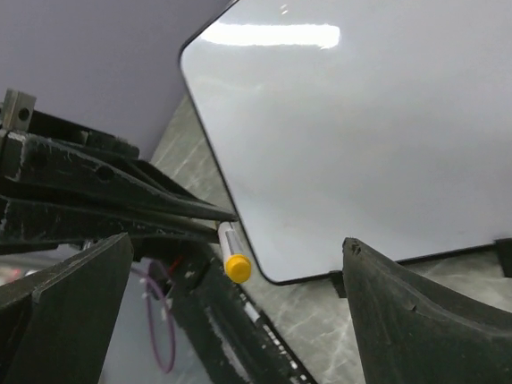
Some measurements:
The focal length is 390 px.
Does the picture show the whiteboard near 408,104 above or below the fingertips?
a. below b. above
b.
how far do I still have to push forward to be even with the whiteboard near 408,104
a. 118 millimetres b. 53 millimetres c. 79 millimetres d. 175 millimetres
d.
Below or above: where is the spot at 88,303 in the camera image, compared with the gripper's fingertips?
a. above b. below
b.
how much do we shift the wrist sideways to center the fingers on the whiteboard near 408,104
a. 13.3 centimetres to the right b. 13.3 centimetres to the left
a.
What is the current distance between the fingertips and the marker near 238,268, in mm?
11 millimetres
